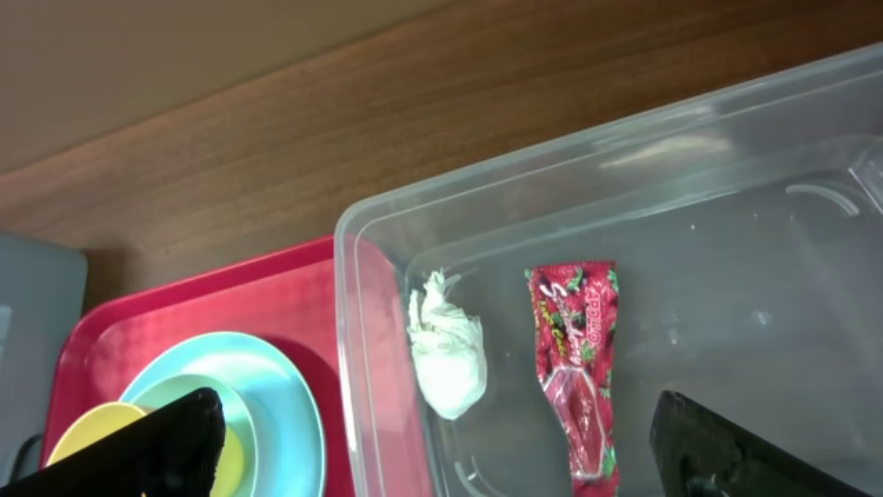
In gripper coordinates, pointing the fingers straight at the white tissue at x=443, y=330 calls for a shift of 0.3 cm right and 8.9 cm down.
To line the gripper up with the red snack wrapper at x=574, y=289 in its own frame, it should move 8.5 cm right and 6.9 cm down.
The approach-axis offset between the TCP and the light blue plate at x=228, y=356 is 19.8 cm.
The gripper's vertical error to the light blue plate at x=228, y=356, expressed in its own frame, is 14.3 cm down.
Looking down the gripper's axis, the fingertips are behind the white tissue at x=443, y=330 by 15.7 cm.
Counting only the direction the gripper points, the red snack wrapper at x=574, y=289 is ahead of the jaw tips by 17.3 cm.
